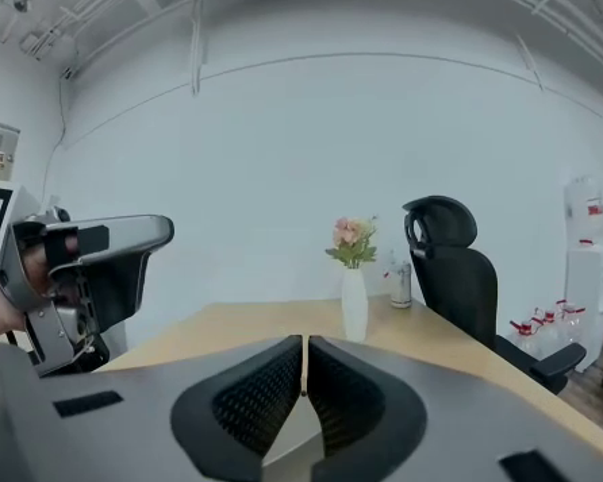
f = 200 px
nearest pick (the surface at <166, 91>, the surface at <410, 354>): the surface at <410, 354>
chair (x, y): <450, 253>
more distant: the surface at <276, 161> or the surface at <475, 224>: the surface at <276, 161>
